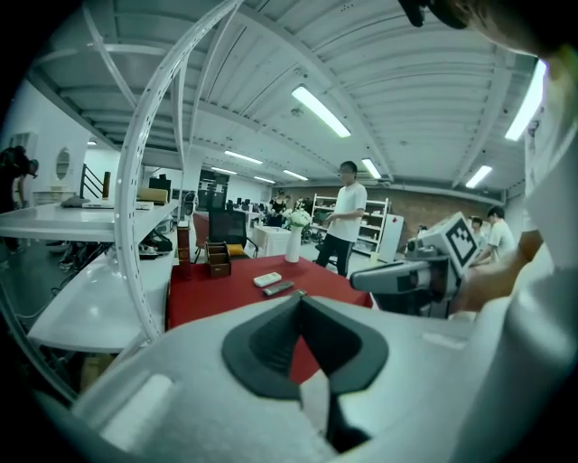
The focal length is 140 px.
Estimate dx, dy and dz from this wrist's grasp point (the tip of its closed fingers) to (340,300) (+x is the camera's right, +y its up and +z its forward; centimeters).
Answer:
(17.9, -25.0, 41.5)

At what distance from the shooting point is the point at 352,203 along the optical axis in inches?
58.84

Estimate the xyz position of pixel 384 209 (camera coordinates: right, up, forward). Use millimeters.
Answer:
(2814, 640, 3882)

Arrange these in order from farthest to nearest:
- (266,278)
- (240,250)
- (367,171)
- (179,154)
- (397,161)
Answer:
(367,171) > (397,161) > (240,250) > (179,154) > (266,278)

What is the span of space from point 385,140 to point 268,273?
10.873 ft

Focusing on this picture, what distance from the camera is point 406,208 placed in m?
3.733

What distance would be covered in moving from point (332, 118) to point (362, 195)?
4.155ft

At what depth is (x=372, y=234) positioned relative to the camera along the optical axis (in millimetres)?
4258

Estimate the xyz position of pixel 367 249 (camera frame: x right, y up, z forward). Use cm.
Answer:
(239.0, -66.6, 425.3)

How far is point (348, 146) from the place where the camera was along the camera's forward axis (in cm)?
293.4

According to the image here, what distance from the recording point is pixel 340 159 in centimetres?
379.2

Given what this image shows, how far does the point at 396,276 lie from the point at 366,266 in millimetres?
3706

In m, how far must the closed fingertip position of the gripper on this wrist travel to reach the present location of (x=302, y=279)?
0.596

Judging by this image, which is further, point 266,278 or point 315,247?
point 315,247

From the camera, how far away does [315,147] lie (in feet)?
11.071

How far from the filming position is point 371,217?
4.292 m

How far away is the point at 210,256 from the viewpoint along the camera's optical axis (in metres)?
0.550

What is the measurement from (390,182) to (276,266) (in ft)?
16.056

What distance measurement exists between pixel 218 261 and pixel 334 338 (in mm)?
648

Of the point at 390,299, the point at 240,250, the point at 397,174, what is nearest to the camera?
the point at 390,299

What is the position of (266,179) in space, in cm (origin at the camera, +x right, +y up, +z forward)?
(-124.0, 213.1, 553.9)

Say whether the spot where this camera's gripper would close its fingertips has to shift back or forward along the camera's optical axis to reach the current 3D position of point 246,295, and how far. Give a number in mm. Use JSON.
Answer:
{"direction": "forward", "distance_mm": 358}

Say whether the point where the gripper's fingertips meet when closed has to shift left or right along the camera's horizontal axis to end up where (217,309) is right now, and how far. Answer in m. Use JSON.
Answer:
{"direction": "left", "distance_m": 0.259}

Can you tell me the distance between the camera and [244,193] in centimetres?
526.6

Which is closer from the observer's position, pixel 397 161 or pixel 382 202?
pixel 397 161

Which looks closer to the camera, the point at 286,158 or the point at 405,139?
the point at 405,139

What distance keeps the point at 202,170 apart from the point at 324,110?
518.0 centimetres
